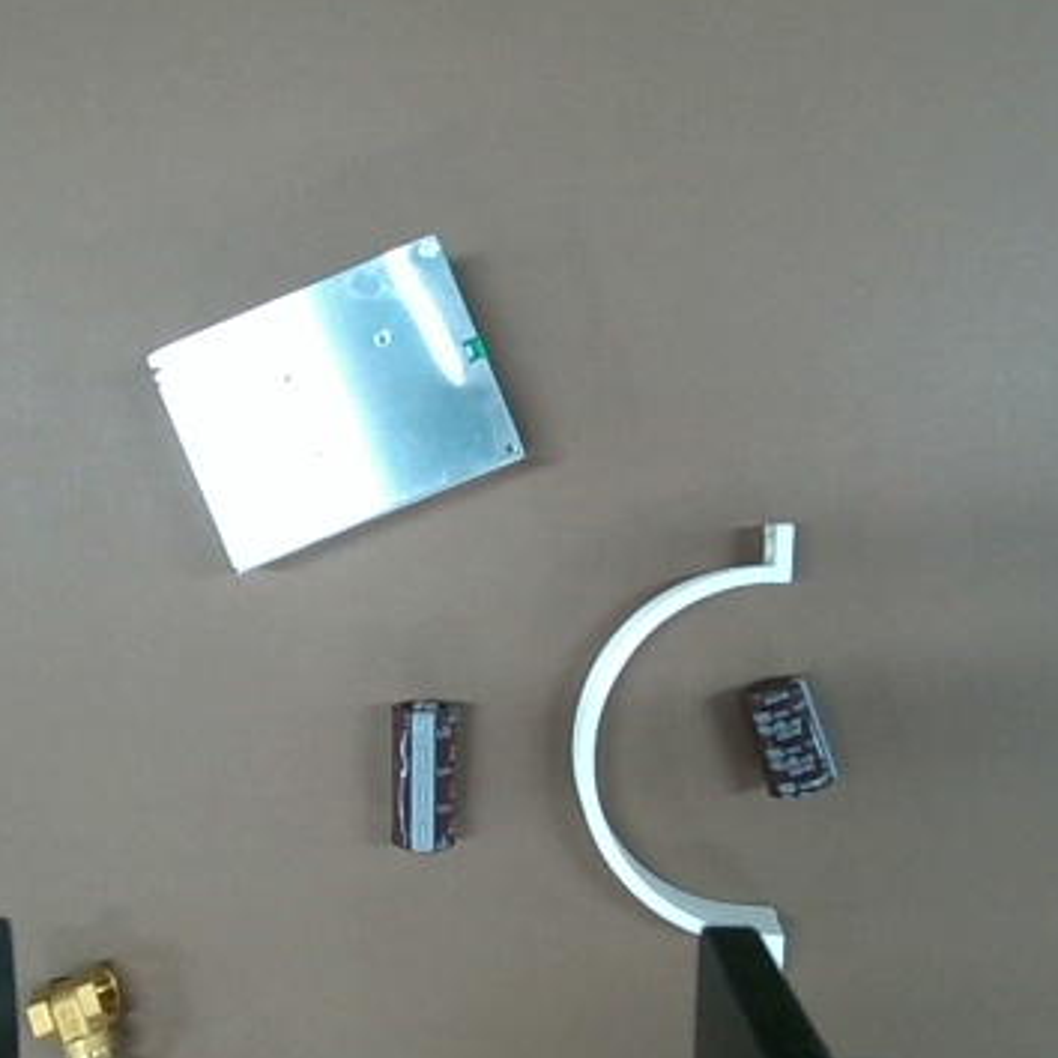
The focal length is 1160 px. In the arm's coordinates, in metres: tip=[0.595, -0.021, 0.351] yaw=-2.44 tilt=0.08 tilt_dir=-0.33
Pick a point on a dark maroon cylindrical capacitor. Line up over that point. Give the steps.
Dark maroon cylindrical capacitor: at (422, 724)
Where the gripper would land: (437, 670)
Offset right in the picture: about -0.006 m
Offset up in the picture: about -0.019 m
Picture right, in the arm's axes = (cos(yaw), sin(yaw)) = (cos(-2.44), sin(-2.44)) = (-0.764, -0.645)
Picture up, in the arm's axes = (-sin(yaw), cos(yaw)) = (0.645, -0.764)
Move = offset right * picture right + offset up * picture up = -0.006 * (-0.764, -0.645) + (-0.019) * (0.645, -0.764) = (-0.008, 0.018) m
Target = tip + move = (0.595, -0.021) + (-0.008, 0.018) = (0.587, -0.003) m
Length of the move = sqrt((-0.008)^2 + 0.018^2) = 0.01970 m
Lined up already (within 0.02 m)? 0.01970 < 0.02, so yes
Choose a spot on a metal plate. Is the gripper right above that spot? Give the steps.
Metal plate: at (336, 404)
Where the gripper would land: (437, 670)
Offset right in the picture: about -0.038 m
Offset up in the picture: about 0.116 m
Picture right, in the arm's axes = (cos(yaw), sin(yaw)) = (cos(-2.44), sin(-2.44)) = (-0.764, -0.645)
Picture up, in the arm's axes = (-sin(yaw), cos(yaw)) = (0.645, -0.764)
Move = offset right * picture right + offset up * picture up = -0.038 * (-0.764, -0.645) + 0.116 * (0.645, -0.764) = (0.104, -0.064) m
Target = tip + move = (0.595, -0.021) + (0.104, -0.064) = (0.699, -0.085) m
Length of the move = sqrt(0.104^2 + (-0.064)^2) = 0.122 m
Lined up (within 0.02 m)? 0.122 >= 0.02, so no
